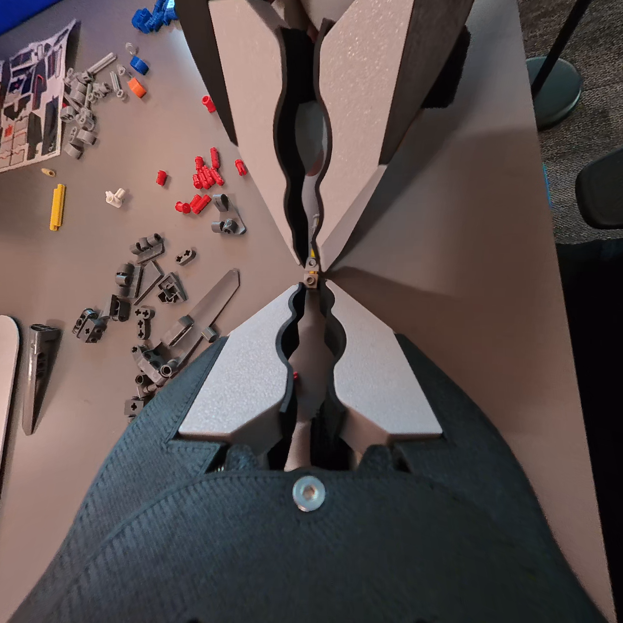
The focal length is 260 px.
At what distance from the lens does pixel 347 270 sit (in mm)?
151

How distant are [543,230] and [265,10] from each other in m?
0.14

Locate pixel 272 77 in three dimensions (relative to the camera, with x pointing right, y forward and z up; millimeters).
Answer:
(-13, 89, 80)

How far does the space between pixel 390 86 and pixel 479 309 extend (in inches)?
4.01

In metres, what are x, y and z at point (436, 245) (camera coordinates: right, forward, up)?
(0.066, 0.138, 0.035)

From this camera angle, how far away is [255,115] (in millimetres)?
99

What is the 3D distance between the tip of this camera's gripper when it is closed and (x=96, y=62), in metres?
0.32

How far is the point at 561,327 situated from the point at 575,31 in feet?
4.36

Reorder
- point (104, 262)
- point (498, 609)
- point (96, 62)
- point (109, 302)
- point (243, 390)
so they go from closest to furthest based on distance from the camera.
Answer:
point (498, 609) < point (243, 390) < point (109, 302) < point (104, 262) < point (96, 62)

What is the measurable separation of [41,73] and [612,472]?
582mm

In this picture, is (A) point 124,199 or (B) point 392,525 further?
(A) point 124,199

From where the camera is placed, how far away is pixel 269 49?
0.08m

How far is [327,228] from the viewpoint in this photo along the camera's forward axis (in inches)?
4.64

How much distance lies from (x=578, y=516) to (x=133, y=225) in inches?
12.21

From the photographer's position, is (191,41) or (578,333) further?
(578,333)

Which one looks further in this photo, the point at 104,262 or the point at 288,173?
the point at 104,262

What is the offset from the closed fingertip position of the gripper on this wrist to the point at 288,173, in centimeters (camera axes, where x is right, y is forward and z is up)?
(-1.0, -4.2, 4.2)

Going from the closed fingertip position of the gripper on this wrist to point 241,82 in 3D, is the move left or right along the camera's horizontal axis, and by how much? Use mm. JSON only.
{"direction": "left", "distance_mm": 25}

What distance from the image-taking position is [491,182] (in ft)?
0.44

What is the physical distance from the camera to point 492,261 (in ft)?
0.42

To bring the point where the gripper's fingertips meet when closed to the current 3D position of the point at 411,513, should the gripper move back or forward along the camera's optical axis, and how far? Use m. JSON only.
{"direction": "back", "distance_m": 0.105}

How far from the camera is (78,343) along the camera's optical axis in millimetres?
207

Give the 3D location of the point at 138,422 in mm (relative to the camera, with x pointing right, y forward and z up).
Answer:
(-43, 66, -28)

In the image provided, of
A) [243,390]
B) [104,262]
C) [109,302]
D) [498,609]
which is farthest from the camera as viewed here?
[104,262]

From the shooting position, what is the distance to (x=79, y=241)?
224 mm

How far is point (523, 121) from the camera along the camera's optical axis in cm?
13.4

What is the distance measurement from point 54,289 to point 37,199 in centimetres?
10.0
